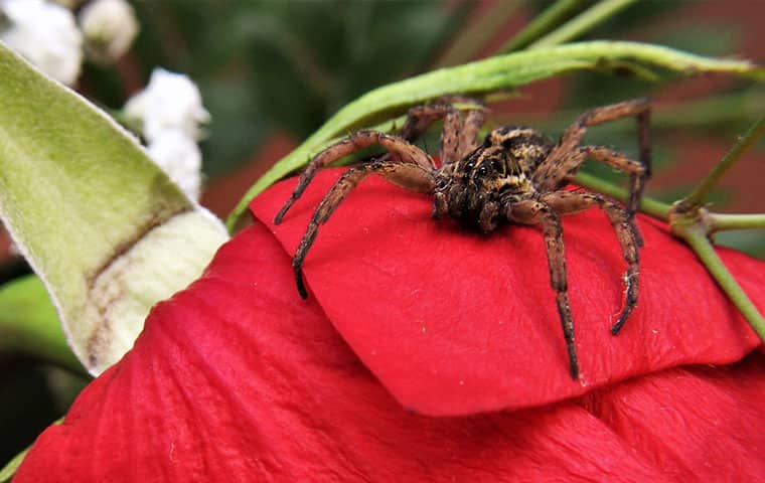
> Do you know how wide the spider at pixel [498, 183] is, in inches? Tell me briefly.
For the spider at pixel [498, 183], the width is 1.4 in.
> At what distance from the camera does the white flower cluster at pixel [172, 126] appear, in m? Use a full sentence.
The z-distance from the camera to the white flower cluster at pixel [172, 126] is 0.160 m.
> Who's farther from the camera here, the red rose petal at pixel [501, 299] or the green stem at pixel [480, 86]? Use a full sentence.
Between the red rose petal at pixel [501, 299] and the green stem at pixel [480, 86], the object deeper in the scene is the green stem.
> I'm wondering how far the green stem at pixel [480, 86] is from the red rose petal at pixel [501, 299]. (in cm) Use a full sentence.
A string stretched from the red rose petal at pixel [501, 299] to the green stem at pixel [480, 86] would measure 3.6 cm.
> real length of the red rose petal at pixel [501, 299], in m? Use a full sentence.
Judging from the image, the red rose petal at pixel [501, 299] is about 0.044 m long.
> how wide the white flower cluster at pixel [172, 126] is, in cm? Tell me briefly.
The white flower cluster at pixel [172, 126] measures 0.8 cm across.
